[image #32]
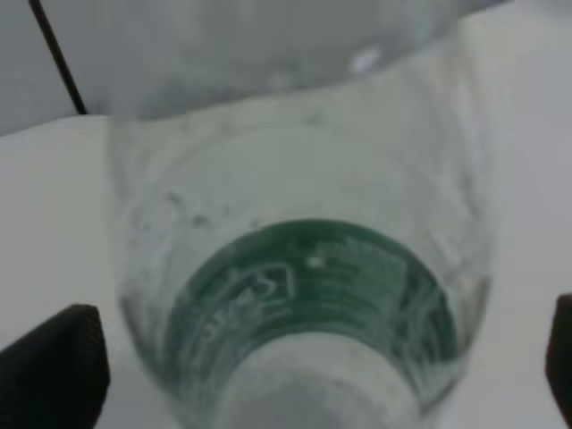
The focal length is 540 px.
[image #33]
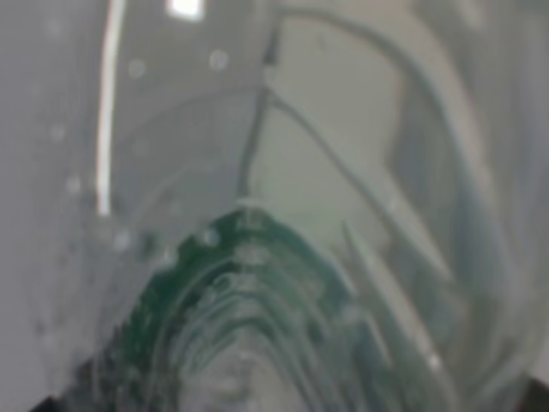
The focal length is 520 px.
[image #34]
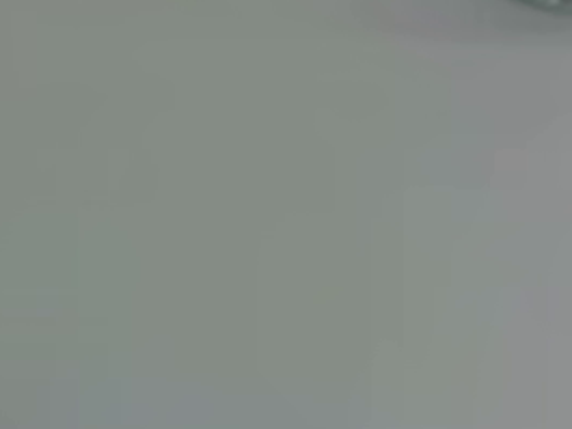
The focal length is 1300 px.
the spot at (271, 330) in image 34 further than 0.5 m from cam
no

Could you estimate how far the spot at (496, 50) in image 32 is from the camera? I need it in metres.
Looking through the camera, the spot at (496, 50) in image 32 is about 0.298 m away.

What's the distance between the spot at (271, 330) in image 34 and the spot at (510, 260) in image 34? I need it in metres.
Measured in 3D, the distance from the spot at (271, 330) in image 34 to the spot at (510, 260) in image 34 is 0.082 m.

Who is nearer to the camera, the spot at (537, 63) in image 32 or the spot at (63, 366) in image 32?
Between the spot at (537, 63) in image 32 and the spot at (63, 366) in image 32, the one that comes first in depth is the spot at (63, 366) in image 32.

